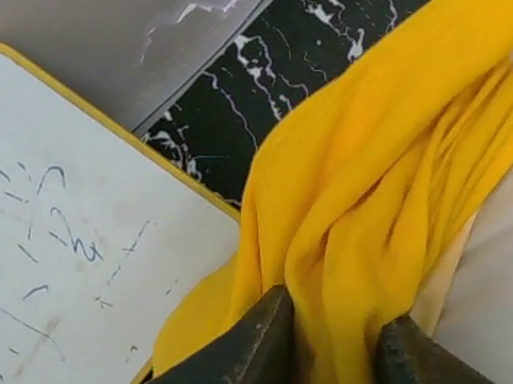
At what distance from the camera does the spot located at (362,214) appear? I need it in inches. Roughly is fine.
Answer:
Roughly 6 inches.
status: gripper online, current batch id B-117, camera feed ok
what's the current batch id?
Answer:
B-117
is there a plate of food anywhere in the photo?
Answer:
no, there's no plate of food in view.
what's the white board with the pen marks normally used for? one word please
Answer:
writing
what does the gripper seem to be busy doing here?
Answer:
handling a yellow cloth, maybe wiping the board
